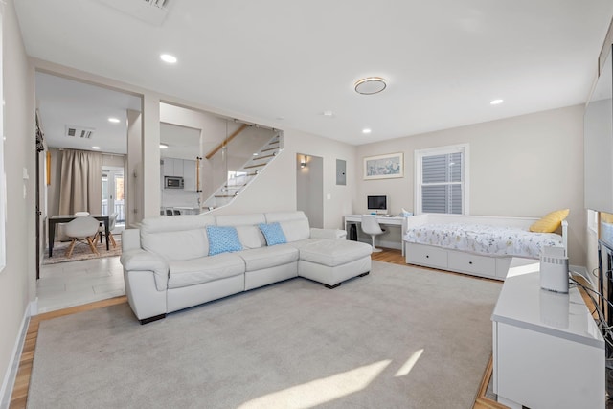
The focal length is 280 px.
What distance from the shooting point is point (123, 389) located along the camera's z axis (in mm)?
1585

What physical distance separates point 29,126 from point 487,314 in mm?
4666

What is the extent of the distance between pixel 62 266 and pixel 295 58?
479cm

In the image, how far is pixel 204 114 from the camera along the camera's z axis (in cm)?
408

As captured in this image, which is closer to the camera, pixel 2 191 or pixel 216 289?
pixel 2 191

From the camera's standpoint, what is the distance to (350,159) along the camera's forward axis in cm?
650

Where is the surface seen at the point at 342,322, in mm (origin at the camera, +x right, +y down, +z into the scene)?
(316, 1035, 2430)

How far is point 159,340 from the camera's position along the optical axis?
84.1 inches

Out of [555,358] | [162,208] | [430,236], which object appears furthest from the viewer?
[430,236]

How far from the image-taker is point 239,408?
1440 mm

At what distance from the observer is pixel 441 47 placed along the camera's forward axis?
243 cm

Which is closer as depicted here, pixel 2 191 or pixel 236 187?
pixel 2 191

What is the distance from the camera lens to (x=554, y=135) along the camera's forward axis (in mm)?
4082

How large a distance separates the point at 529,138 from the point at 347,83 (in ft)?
10.5

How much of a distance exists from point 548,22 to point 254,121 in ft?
12.0

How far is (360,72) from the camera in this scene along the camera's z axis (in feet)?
9.59

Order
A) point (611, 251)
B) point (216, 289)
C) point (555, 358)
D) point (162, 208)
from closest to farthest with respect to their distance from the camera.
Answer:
point (555, 358) → point (611, 251) → point (216, 289) → point (162, 208)

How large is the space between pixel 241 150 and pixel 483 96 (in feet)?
11.7

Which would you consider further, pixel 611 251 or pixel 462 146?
pixel 462 146

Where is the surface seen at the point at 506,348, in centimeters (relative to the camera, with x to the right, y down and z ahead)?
(103, 74, 142)

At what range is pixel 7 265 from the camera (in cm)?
170

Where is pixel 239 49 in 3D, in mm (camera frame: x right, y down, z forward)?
(-602, -1404, 2502)

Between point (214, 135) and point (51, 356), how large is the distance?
3.15 metres
